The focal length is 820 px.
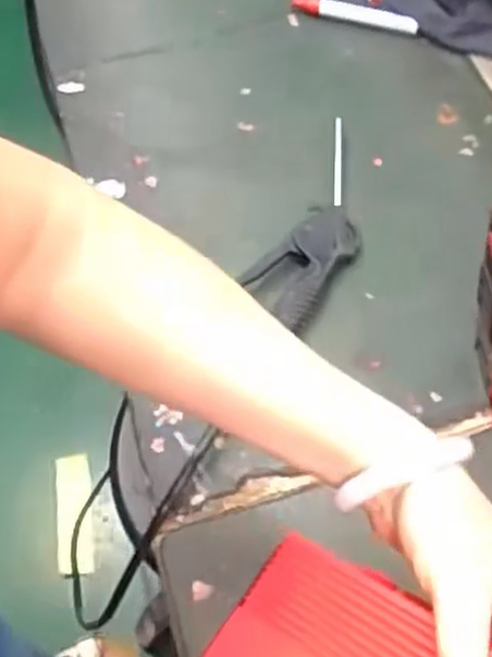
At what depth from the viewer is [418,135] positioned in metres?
0.719

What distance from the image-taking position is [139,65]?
78.3cm

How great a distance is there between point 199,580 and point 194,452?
0.089 meters

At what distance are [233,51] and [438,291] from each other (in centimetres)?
33.2

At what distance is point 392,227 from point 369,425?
32.8cm

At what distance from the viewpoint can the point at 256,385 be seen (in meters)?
0.378

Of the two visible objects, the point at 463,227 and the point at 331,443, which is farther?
the point at 463,227

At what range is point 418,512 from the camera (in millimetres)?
375

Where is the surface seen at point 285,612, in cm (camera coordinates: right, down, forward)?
(2.0, 13.7, 41.2)

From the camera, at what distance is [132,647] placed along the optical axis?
122.9cm

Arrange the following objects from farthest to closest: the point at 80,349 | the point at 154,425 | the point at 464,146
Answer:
the point at 464,146, the point at 154,425, the point at 80,349

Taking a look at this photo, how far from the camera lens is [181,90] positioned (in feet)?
2.540

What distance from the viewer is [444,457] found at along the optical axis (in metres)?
0.386

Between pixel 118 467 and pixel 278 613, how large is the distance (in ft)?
1.452

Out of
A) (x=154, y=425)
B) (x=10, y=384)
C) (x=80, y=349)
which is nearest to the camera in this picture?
(x=80, y=349)

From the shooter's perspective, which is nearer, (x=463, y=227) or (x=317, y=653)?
(x=317, y=653)

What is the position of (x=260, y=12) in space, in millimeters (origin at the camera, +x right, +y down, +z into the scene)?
(15, -327, 821)

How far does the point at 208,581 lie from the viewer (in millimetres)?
583

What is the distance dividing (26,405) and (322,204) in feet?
2.987

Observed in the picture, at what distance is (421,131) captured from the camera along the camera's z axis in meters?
0.721

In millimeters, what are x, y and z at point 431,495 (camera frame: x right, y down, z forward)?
(85, 75, 378)

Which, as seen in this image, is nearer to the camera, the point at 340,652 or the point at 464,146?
the point at 340,652

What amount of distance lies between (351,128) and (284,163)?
0.071 meters
